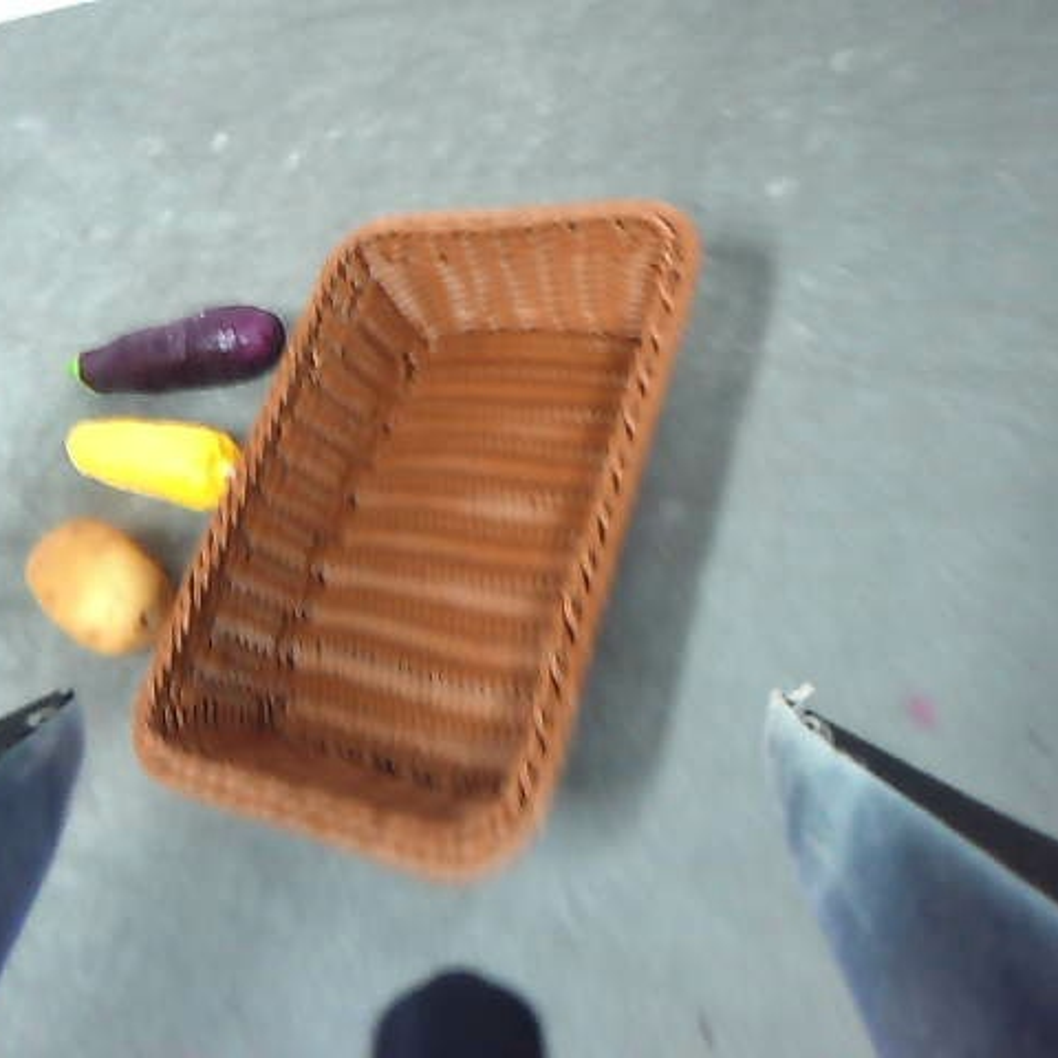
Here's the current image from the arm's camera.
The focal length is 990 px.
A ruler laid along the brown wicker basket would read about 0.275 metres.
The scene depth at the purple eggplant is 0.571 metres.
The direct distance between the purple eggplant at (181, 351) and the tan potato at (95, 583) works out to 0.154 metres.
Measured from the camera, the brown wicker basket is 0.476 metres away.
